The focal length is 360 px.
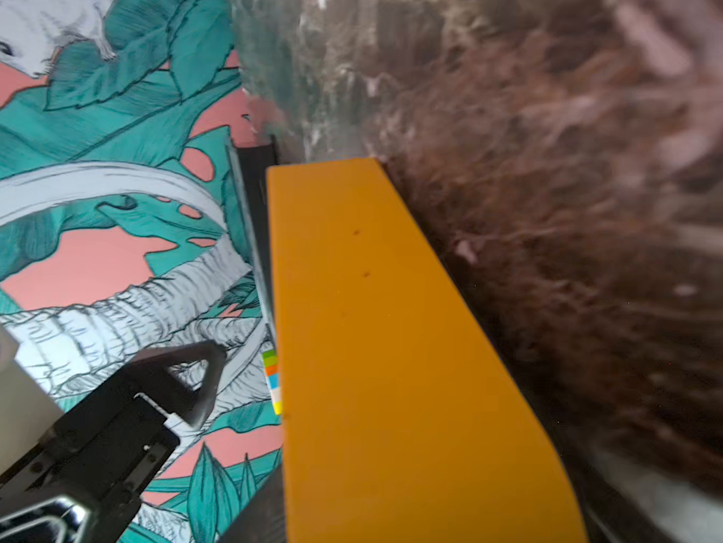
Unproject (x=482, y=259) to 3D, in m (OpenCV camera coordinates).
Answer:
(0.035, -0.003, 0.101)

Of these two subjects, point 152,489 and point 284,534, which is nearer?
point 284,534

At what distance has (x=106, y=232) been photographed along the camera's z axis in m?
0.524

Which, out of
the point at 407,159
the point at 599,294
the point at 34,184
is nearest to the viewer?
the point at 599,294

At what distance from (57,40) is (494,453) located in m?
0.597

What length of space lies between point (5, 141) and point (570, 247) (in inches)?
23.88

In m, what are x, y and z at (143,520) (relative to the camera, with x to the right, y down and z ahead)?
(-0.358, 0.386, 0.670)

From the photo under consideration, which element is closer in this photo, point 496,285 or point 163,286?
point 496,285

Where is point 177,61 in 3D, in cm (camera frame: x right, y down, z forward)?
(-23.1, -25.1, 49.3)

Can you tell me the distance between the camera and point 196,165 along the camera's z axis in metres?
0.534

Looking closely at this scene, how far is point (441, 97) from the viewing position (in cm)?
10.1

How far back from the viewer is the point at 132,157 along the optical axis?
1.668 feet

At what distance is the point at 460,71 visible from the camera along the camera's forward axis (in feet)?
0.297

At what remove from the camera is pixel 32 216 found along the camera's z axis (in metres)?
0.492

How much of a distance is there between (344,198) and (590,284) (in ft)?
0.273

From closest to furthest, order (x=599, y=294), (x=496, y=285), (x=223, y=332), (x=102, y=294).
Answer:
(x=599, y=294) → (x=496, y=285) → (x=102, y=294) → (x=223, y=332)

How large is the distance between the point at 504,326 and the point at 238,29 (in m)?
0.444

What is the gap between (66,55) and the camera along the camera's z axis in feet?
1.502

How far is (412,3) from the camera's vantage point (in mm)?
104

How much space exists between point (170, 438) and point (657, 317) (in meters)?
0.313

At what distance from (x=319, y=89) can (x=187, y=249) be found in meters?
0.430

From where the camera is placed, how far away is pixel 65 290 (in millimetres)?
528

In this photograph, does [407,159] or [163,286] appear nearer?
[407,159]
